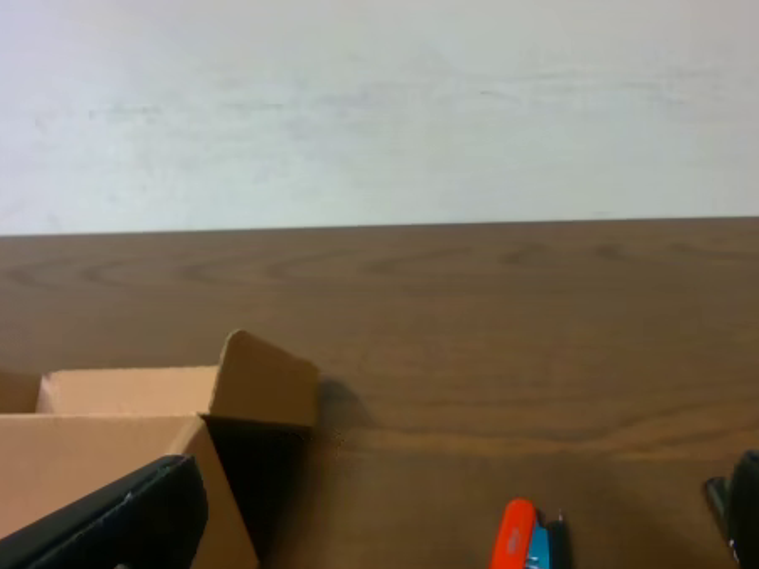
Should the TCP slide left or right to align with the box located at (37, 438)? Tell me briefly. Looks like left.
Along the direction of approach, how far does the box lie ahead of the tips? I need it in mm. A rough figure will do. Tell me briefly. 106 millimeters in the pointing direction.
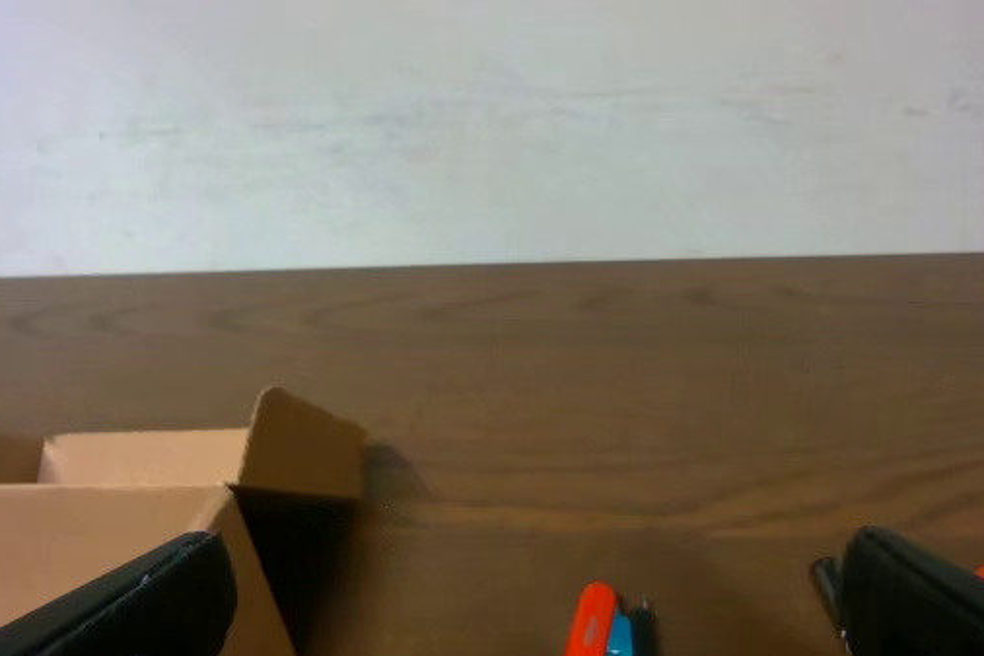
Should the TCP slide left or right to align with the box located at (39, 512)? Tell me briefly. Looks like left.
Along the direction of approach, how far does the box lie ahead of the tips? I need it in mm. A rough figure will do. Tell me briefly. 104 millimeters in the pointing direction.
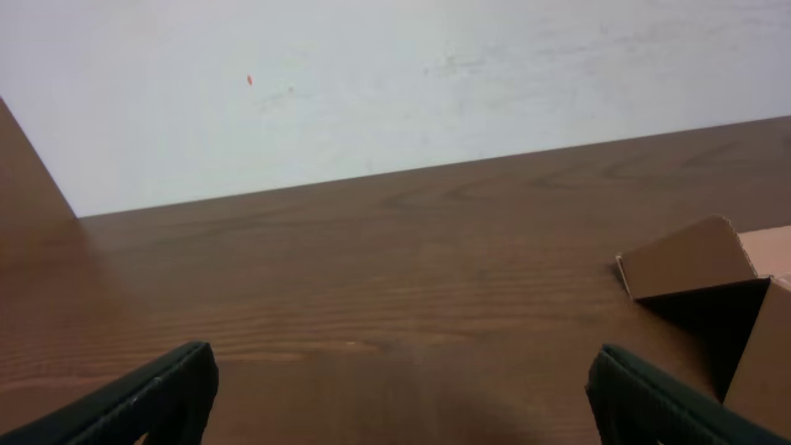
Should the TCP slide left or right to align with the box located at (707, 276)? Tell me briefly. Looks like right.
Along the direction of approach, how far does the box lie ahead of the tips? I need it in mm. A rough figure will do. Tell me briefly. 132 millimeters in the pointing direction.
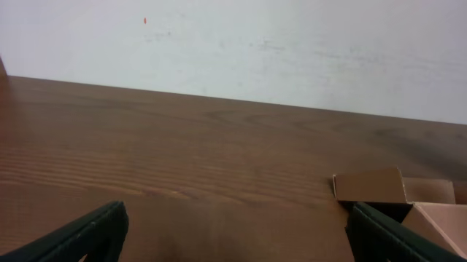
Should the TCP slide left or right to align with the box located at (422, 196)? Tell me briefly. Looks like right.
Along the direction of approach, how far does the box located at (422, 196) lie ahead of the tips? I need it in mm. A rough figure will do. Tell me briefly. 188 millimeters in the pointing direction.
